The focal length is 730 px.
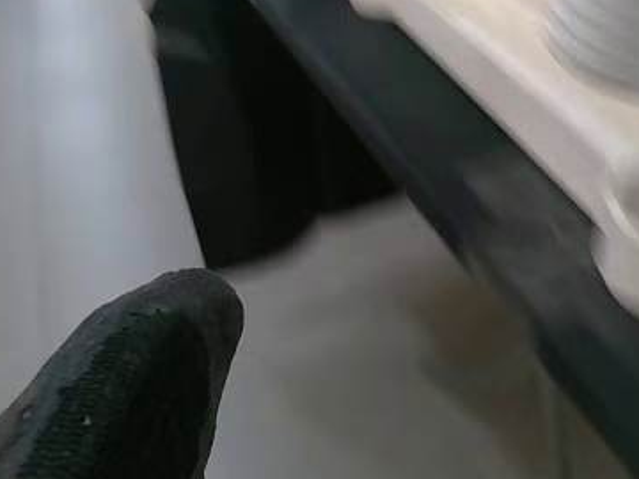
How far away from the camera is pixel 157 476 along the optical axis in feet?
0.255

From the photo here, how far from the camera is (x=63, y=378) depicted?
7.4cm

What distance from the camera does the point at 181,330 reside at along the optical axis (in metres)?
0.085

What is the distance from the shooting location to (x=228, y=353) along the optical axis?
101mm

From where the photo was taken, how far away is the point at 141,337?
3.15 inches

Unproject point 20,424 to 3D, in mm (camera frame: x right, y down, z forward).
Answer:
(-27, 17, 70)

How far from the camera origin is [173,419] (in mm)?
82

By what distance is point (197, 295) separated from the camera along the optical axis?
0.307 ft

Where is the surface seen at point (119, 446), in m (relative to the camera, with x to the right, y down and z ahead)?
(-0.018, 0.019, 0.071)

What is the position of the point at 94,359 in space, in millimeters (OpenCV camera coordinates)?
(-22, 12, 76)

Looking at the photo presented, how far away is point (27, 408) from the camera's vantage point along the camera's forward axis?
0.235 feet

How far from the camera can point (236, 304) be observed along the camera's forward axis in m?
0.106
